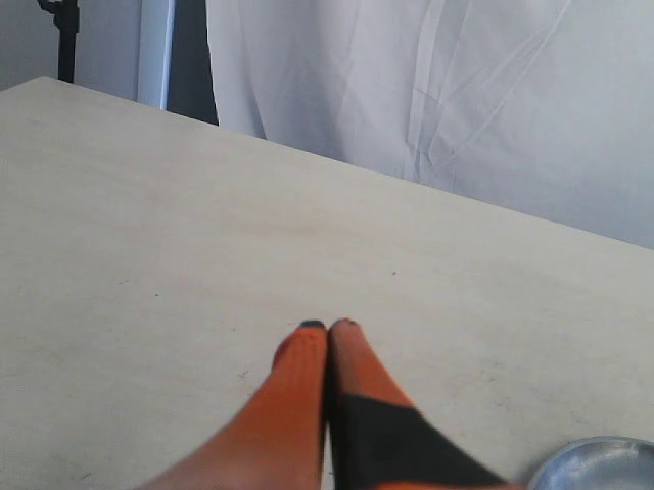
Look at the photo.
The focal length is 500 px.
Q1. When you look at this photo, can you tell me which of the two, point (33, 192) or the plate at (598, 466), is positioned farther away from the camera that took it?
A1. Probably point (33, 192).

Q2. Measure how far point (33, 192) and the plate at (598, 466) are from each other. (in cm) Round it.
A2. Around 46 cm, point to point.

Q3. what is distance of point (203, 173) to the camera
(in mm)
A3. I'd say 516 mm.

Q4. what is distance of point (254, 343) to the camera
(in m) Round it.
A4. 0.33 m or so.

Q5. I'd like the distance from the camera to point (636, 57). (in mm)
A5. That's 643 mm.

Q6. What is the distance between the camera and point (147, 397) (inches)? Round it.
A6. It's roughly 11 in from the lens.

